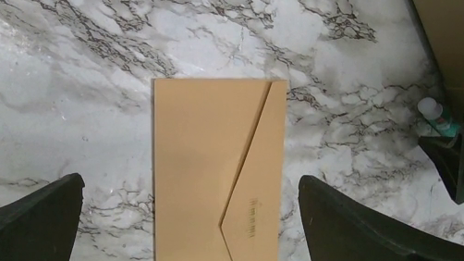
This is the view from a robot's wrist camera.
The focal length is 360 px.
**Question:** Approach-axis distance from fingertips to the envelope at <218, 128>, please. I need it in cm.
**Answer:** 9.6 centimetres

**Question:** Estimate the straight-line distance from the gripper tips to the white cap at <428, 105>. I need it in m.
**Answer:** 0.331 metres

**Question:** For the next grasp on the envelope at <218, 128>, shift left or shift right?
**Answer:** right

